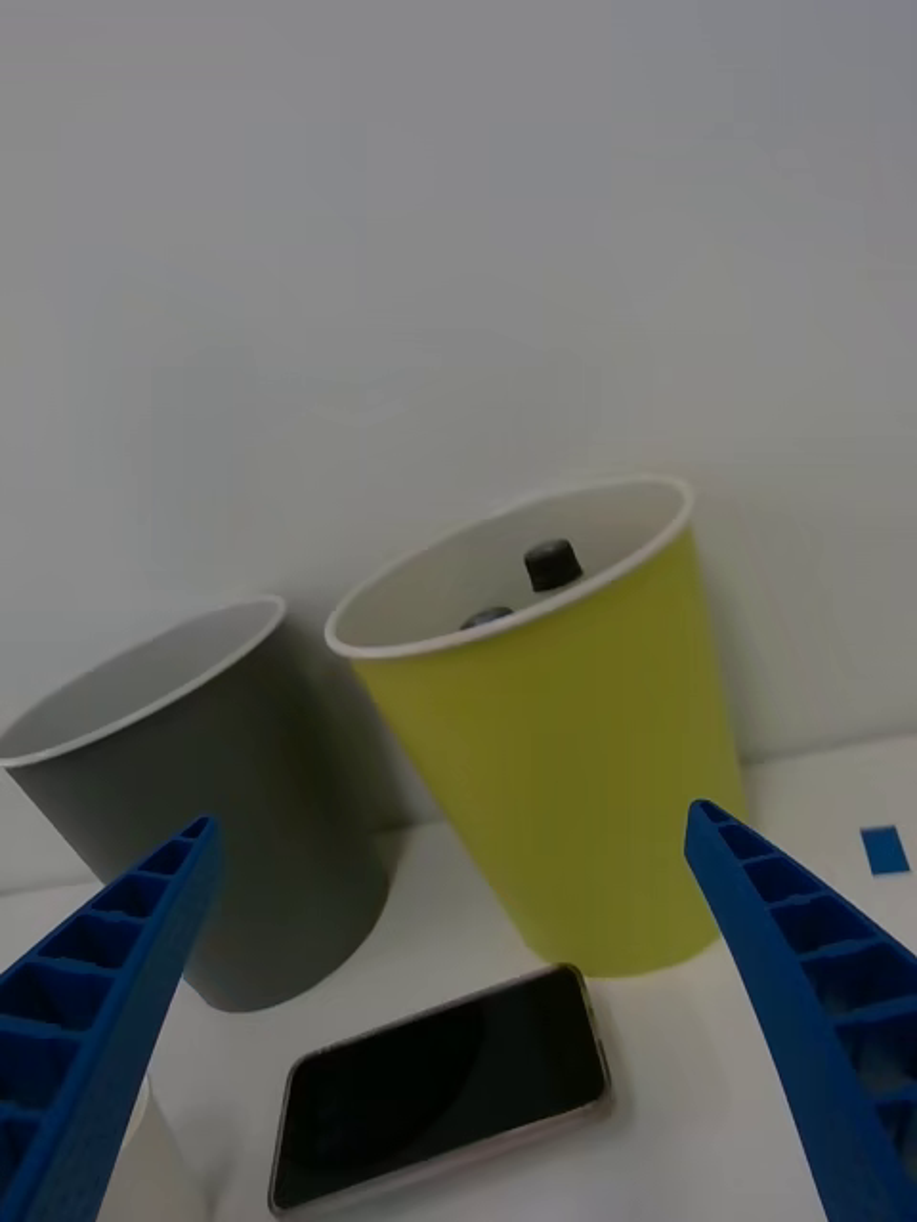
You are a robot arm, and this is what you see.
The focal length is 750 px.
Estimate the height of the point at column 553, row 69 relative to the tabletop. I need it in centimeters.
44.6 centimetres

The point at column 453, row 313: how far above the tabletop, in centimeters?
35.5 centimetres

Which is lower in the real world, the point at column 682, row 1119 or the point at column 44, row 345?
the point at column 682, row 1119

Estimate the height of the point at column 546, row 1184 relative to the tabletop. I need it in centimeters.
0.0 centimetres

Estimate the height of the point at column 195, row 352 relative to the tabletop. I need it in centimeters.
39.9 centimetres

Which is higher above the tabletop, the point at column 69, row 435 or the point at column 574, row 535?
the point at column 69, row 435

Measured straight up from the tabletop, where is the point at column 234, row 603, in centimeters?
22.9 centimetres

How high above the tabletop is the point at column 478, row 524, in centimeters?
22.8 centimetres

